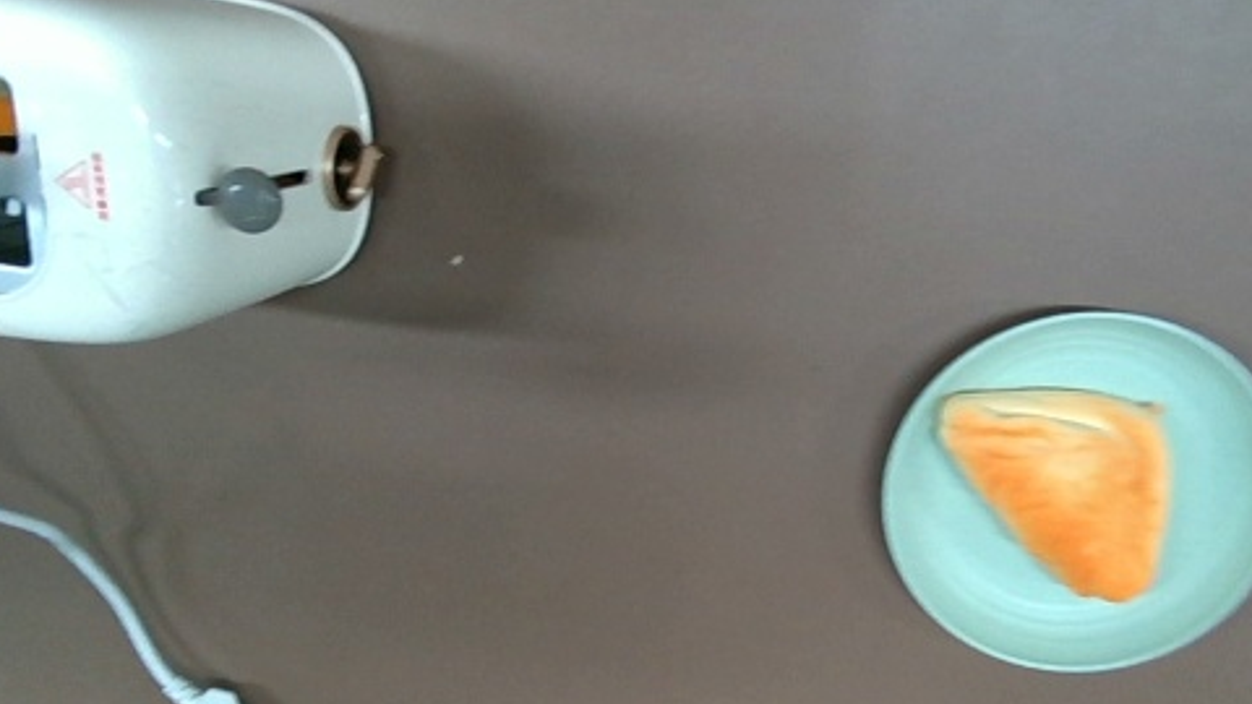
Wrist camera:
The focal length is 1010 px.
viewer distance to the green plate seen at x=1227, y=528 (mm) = 520
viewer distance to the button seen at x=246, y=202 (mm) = 373
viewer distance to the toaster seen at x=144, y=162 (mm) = 354
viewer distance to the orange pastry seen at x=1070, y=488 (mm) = 483
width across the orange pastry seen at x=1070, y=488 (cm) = 9.7
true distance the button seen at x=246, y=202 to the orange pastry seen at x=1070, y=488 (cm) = 37.6
